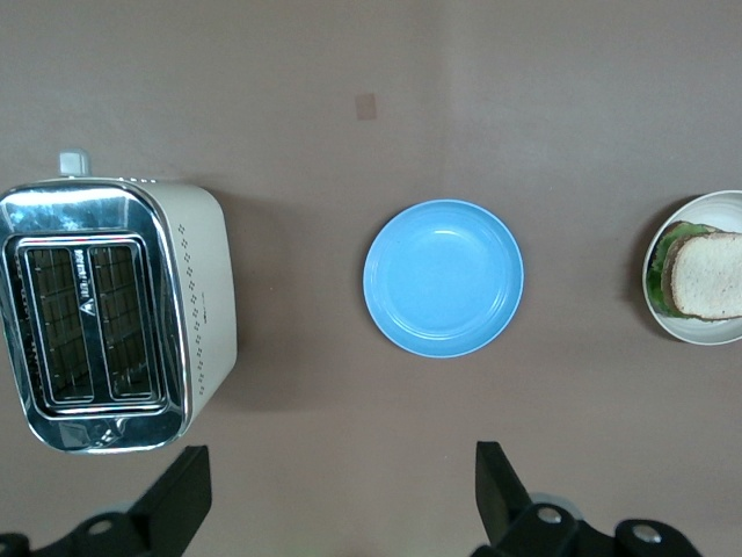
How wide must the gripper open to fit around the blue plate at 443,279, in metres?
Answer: I'd say 0.200m.
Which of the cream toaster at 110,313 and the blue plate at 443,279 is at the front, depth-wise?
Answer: It looks like the cream toaster is nearer.
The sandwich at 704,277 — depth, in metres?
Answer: Depth: 0.526m.
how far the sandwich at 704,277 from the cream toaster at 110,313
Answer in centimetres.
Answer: My estimate is 63.8cm.
